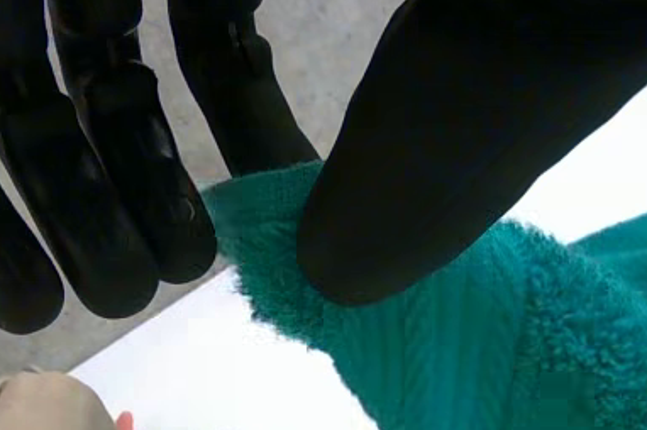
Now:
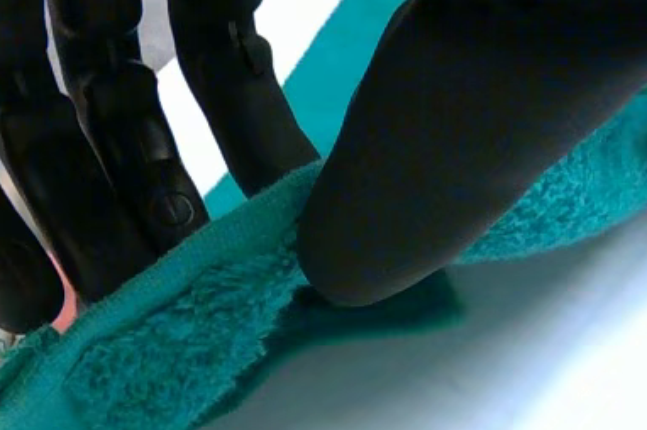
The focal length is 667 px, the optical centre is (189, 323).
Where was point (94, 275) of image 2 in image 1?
on the gripper
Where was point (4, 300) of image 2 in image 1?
on the gripper
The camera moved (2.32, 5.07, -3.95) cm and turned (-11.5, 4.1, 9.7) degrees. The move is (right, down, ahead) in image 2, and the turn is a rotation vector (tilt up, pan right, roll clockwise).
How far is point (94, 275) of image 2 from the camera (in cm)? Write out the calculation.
Same point in image 1: it moves with the camera, so can't triangulate
Estimated depth ≈ 12.4 cm
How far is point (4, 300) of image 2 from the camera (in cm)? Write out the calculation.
Same point in image 1: it moves with the camera, so can't triangulate
Estimated depth ≈ 11.9 cm
